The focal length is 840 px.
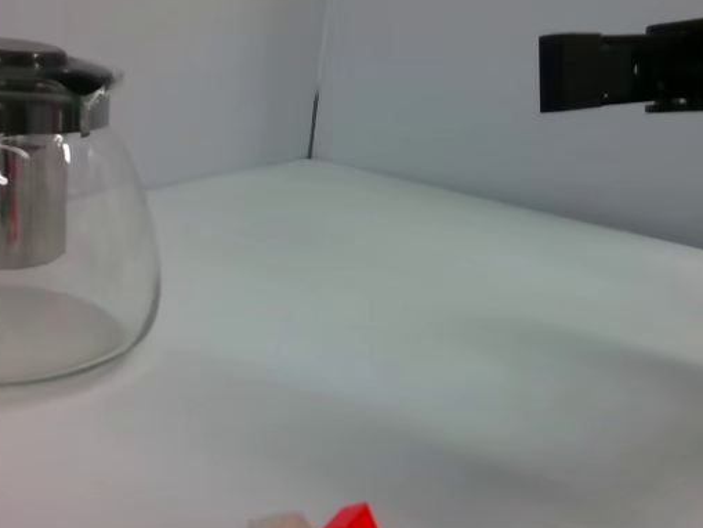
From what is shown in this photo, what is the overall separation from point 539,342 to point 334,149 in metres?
0.441

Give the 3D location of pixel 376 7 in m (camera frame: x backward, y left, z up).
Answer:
(-0.796, -0.023, 0.240)

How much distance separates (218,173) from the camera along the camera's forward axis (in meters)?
0.720

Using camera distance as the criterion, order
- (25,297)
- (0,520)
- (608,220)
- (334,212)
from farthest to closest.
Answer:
(608,220) → (334,212) → (25,297) → (0,520)

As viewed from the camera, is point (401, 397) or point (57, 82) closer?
point (57, 82)

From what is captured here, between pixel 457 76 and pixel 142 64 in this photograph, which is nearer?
pixel 142 64

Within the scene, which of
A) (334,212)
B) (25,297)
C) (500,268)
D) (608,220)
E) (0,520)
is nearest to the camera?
(0,520)

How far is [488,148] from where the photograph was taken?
78.7cm

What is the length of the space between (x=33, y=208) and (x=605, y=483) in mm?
237

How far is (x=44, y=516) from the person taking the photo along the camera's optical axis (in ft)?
0.827

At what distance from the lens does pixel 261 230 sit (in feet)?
1.908

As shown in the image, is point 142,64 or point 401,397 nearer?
point 401,397

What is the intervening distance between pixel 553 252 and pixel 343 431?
13.83 inches

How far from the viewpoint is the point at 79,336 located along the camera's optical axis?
0.339m

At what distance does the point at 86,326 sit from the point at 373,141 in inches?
20.64

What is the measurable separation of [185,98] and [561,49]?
483 millimetres

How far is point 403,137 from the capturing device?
0.814 metres

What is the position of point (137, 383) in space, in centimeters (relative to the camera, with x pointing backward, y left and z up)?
(-34.0, 8.7, -4.9)

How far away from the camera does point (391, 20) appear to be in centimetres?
79.3

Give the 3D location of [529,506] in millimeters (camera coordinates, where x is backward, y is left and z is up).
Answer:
(-294, -62, -85)

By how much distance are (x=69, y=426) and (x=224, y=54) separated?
443 mm

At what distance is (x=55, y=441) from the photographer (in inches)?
11.48

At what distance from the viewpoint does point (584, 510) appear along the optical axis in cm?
29.6
